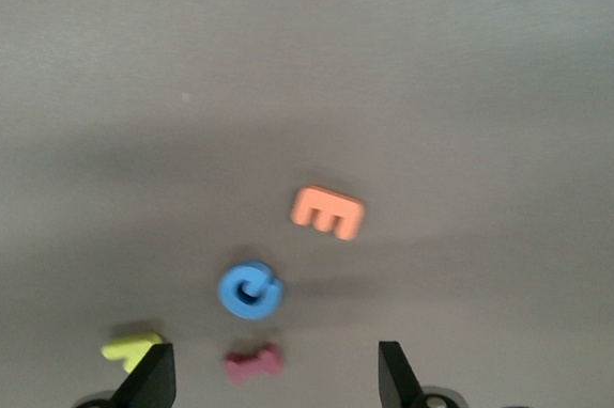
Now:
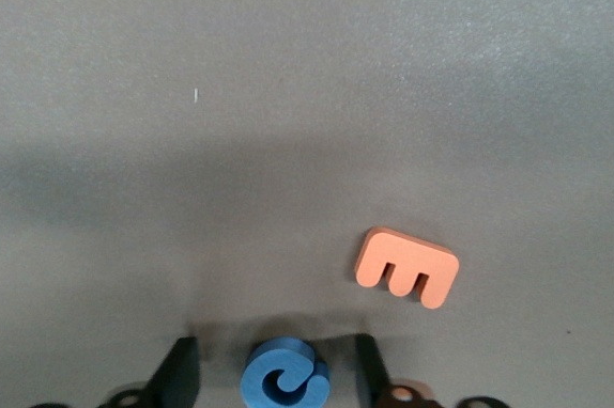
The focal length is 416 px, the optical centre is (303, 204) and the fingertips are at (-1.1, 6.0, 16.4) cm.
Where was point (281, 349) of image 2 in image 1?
[247, 267]
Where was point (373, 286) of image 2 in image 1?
[305, 225]
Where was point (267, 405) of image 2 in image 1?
[238, 305]
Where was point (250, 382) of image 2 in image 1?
[226, 290]
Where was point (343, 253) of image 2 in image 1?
[286, 203]
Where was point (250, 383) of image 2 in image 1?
[226, 290]
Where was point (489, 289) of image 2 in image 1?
[386, 227]
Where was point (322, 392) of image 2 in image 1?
[276, 297]
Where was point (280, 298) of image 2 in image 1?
[244, 233]
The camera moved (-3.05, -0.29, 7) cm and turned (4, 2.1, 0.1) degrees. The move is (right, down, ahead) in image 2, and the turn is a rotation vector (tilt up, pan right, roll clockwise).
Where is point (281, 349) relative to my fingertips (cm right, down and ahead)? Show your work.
Match in image 1: (247, 267)
Lens distortion: small
Without the rotation = (247, 267) rotated by (-4, -2.1, -0.1) degrees = (231, 298)
Shift in y = 298 - 349 = -51 px
Pixels from centre = 298 - 204 = 94 px
Depth = (focal length * move down - pixels from centre * move ahead) / shift = (416 * (-0.29) - 94 * 7) / (-51) = (-120.64 - 658) / (-51) = -778.64 / (-51) = 15.3 cm
Right of the camera = (x - centre x) * depth / focal length = (281 - 303) * 15.3 / 416 = -0.8 cm
Down from the camera = (y - centre y) * depth / focal length = (349 - 204) * 15.3 / 416 = 5.3 cm
From the fingertips = (right, down, depth) - fingertips = (-0.8, 5.3, 15.3) - (-1.1, 6.0, 16.4) = (0.3, -0.7, -1.1) cm
Would the fingertips close on that exact spot? yes
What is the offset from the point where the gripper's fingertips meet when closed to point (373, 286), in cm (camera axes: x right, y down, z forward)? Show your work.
Match in image 1: (305, 225)
Lens distortion: small
Without the rotation = (305, 225) rotated by (-4, -2.1, -0.1) degrees = (290, 254)
Shift in x = 290 - 373 = -83 px
Pixels from centre = 290 - 303 = -13 px
Depth = (focal length * move right - pixels from centre * move ahead) / shift = (416 * (-3.05) - (-13) * 7) / (-83) = (-1268.8 - (-91)) / (-83) = -1177.8 / (-83) = 14.2 cm
Right of the camera = (x - centre x) * depth / focal length = (373 - 303) * 14.2 / 416 = 2.4 cm
Down from the camera = (y - centre y) * depth / focal length = (286 - 204) * 14.2 / 416 = 2.8 cm
From the fingertips = (right, down, depth) - fingertips = (2.4, 2.8, 14.2) - (-1.1, 6.0, 16.4) = (3.5, -3.2, -2.2) cm
Would the fingertips close on that exact spot? no
